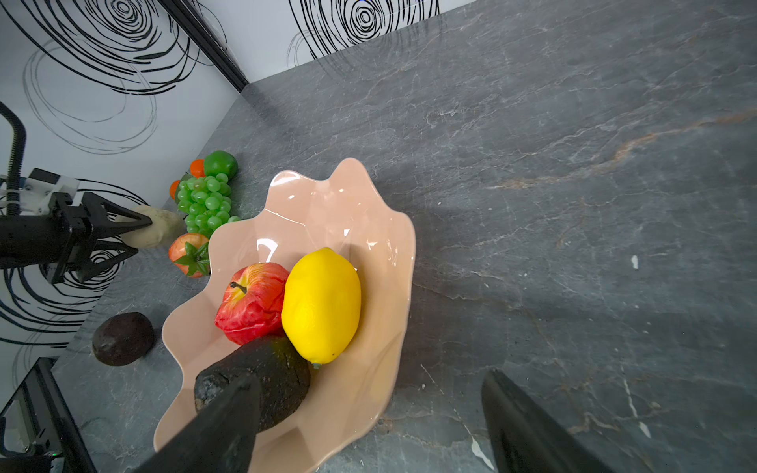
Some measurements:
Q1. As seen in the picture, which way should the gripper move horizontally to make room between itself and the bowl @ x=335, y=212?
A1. right

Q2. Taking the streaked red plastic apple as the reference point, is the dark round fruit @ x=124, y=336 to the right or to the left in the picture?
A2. left

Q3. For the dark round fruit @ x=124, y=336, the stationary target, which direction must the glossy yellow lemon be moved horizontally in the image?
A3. left

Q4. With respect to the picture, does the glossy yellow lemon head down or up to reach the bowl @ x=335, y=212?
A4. up

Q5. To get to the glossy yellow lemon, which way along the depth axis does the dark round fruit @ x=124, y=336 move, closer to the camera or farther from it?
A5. closer

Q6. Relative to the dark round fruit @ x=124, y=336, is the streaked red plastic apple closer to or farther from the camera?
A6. closer

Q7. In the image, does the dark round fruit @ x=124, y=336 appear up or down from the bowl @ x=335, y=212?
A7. down

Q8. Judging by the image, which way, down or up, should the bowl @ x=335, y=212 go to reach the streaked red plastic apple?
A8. down

